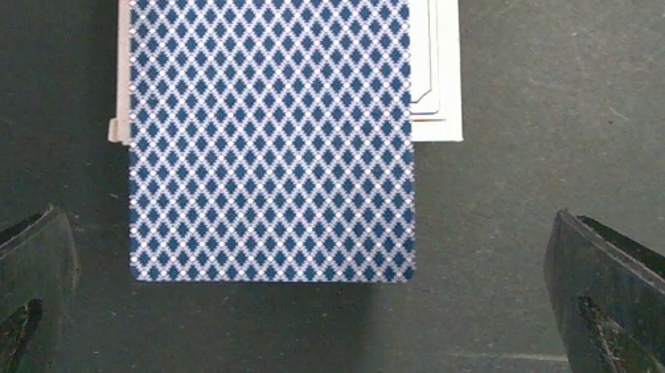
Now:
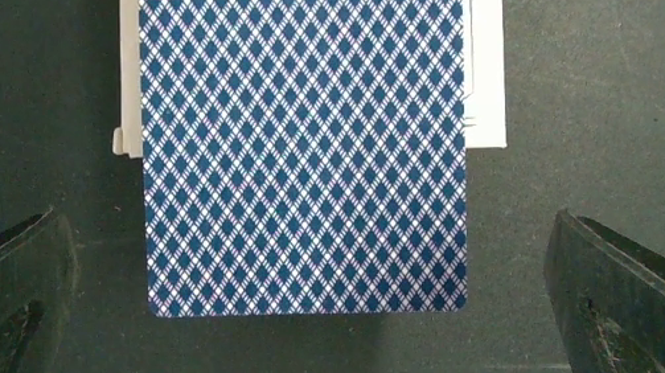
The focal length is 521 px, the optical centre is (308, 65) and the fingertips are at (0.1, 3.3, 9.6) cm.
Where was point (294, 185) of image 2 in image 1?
[261, 165]
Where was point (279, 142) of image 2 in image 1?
[249, 126]
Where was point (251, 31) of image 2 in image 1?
[226, 28]
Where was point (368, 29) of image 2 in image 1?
[327, 28]
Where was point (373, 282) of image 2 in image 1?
[330, 254]
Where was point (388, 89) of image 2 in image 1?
[344, 80]
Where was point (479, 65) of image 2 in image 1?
[436, 66]
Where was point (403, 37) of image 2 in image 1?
[358, 35]
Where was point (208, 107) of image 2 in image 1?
[187, 95]
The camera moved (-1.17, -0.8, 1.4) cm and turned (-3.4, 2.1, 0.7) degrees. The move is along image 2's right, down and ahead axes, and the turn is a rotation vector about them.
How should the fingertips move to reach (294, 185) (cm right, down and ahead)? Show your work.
In image 1: (261, 165)
Lens distortion: small
Without the rotation = (261, 165) rotated by (3.4, -2.1, -0.7) degrees = (243, 134)
Shift in x = 243 - 294 = -51 px
Pixels from centre = 243 - 308 = -65 px
Depth = (focal length × move right - pixels from centre × move ahead) / shift = (521 × (-1.17) - (-65) × 1.4) / (-51) = (-609.57 - (-91)) / (-51) = -518.57 / (-51) = 10.2 cm
Right of the camera = (x - centre x) × depth / focal length = (294 - 308) × 10.2 / 521 = -0.3 cm
Down from the camera = (y - centre y) × depth / focal length = (185 - 65) × 10.2 / 521 = 2.3 cm
From the fingertips = (right, down, depth) - fingertips = (-0.3, 2.3, 10.2) - (0.1, 3.3, 9.6) = (-0.4, -1.0, 0.6) cm
Between the fingers? maybe
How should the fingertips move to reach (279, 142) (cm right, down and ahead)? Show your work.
In image 1: (249, 126)
Lens distortion: small
Without the rotation = (249, 126) rotated by (3.4, -2.1, -0.7) degrees = (230, 96)
Shift in x = 230 - 279 = -49 px
Pixels from centre = 230 - 308 = -78 px
Depth = (focal length × move right - pixels from centre × move ahead) / shift = (521 × (-1.17) - (-78) × 1.4) / (-49) = (-609.57 - (-109.2)) / (-49) = -500.37 / (-49) = 10.2 cm
Right of the camera = (x - centre x) × depth / focal length = (279 - 308) × 10.2 / 521 = -0.6 cm
Down from the camera = (y - centre y) × depth / focal length = (142 - 65) × 10.2 / 521 = 1.5 cm
From the fingertips = (right, down, depth) - fingertips = (-0.6, 1.5, 10.2) - (0.1, 3.3, 9.6) = (-0.7, -1.8, 0.6) cm
Between the fingers? maybe
